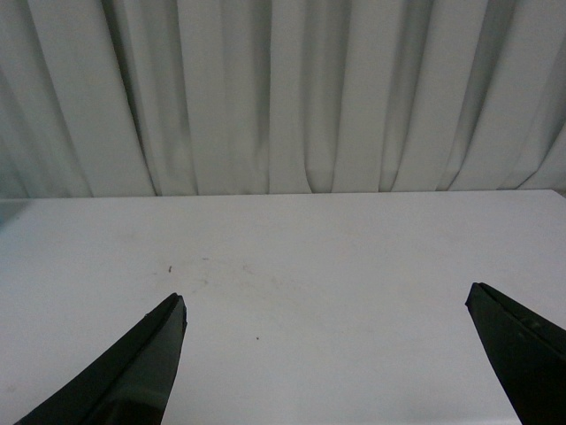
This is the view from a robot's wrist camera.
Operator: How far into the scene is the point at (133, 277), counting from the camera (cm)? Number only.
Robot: 51
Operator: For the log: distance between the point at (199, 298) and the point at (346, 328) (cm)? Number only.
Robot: 20
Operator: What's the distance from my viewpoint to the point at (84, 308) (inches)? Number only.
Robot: 18
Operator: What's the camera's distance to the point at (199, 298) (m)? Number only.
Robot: 0.47
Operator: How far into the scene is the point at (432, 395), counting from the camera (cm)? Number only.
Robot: 35
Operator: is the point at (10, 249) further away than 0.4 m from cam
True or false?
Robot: true
